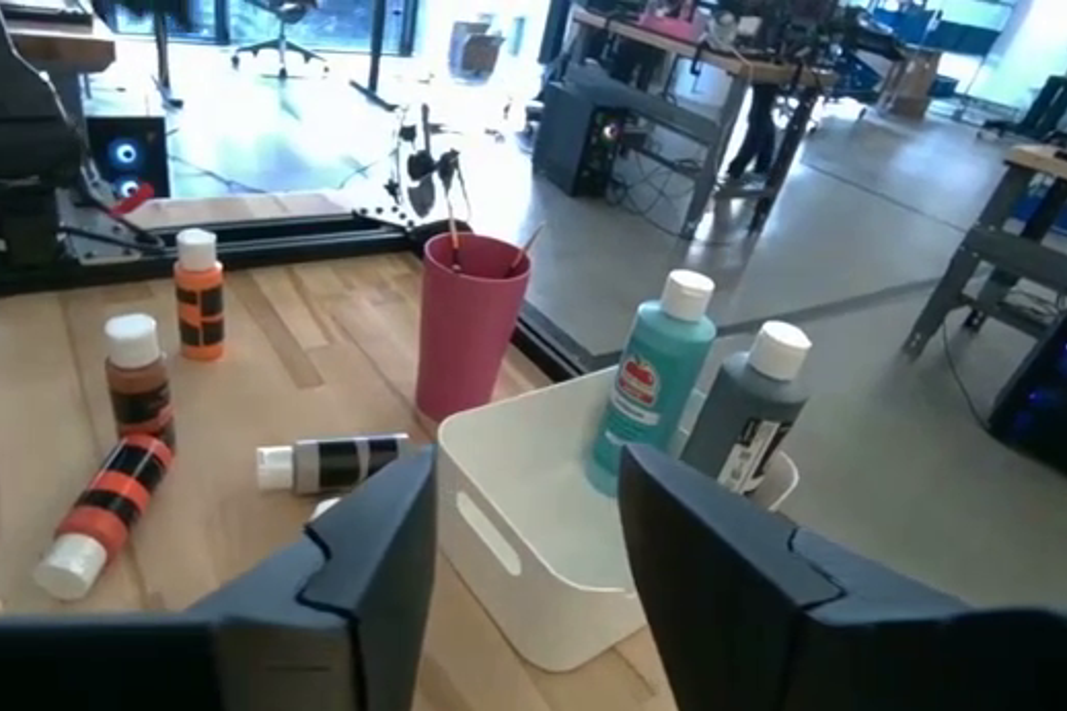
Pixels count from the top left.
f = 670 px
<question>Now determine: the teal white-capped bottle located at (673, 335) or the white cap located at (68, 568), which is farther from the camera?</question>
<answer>teal white-capped bottle</answer>
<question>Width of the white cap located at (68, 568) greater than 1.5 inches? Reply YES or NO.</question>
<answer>NO.</answer>
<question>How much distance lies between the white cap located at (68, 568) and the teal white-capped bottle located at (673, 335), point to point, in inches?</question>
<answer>13.7</answer>
